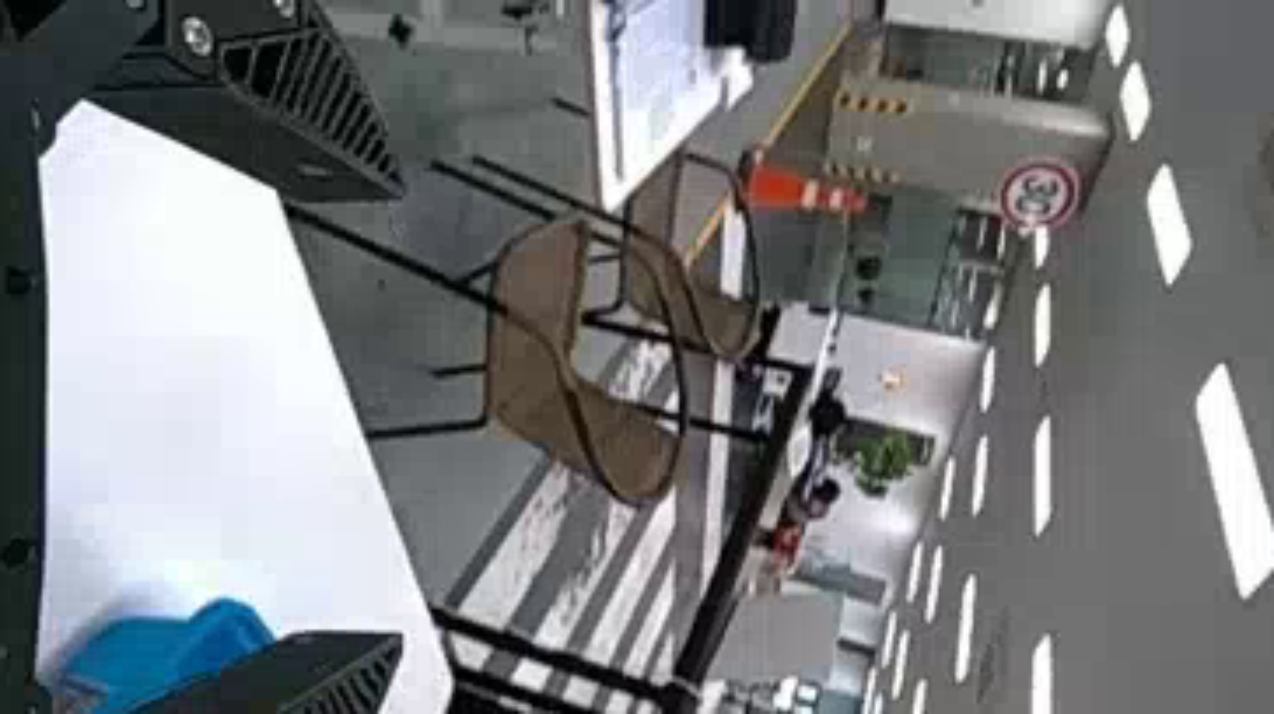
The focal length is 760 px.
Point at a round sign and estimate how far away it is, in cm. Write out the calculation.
Location: (1041, 187)
Edge pixels: (1041, 162), (1041, 225)
Size in pixels = 225 - 162 = 63 px
True size ~ 38.6 cm
Distance from the camera = focal length * true size / size in pixels = 760 * 38.6 / 63 = 465.7 cm
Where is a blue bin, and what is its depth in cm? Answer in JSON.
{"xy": [148, 656], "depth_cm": 39.6}
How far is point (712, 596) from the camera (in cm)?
164.5
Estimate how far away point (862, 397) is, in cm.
1087.2
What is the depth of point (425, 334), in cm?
200.0
